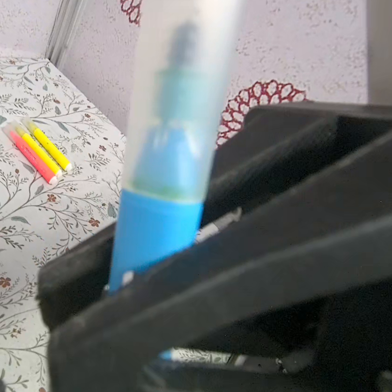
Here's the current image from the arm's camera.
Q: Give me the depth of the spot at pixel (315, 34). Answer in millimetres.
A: ~613 mm
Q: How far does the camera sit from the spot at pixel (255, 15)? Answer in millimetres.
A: ~636 mm
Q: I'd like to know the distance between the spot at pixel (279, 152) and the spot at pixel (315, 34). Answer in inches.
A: ~23.1 in
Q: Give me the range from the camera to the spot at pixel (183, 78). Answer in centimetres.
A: ~5.5 cm
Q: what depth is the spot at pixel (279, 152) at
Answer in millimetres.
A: ~92 mm
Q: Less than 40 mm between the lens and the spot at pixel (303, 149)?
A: no
